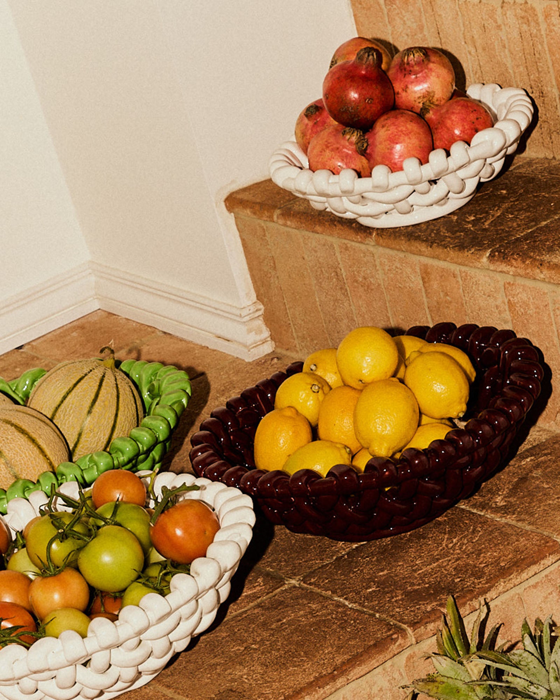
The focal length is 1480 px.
(1) Can you estimate how far the lemon seen at (385, 416) is from the pomegranate seen at (357, 89)?
1. 0.13 m
2. 0.45 m
3. 0.24 m
Solution: 2.
(2) Is it the tomato seen at (184, 530) or the pomegranate seen at (357, 89) that's closer to the camera?
1. the pomegranate
2. the tomato
Solution: 2.
(3) What's the camera depth reading for the green striped melon seen at (89, 402)?
1. 1.62 m
2. 0.83 m
Solution: 1.
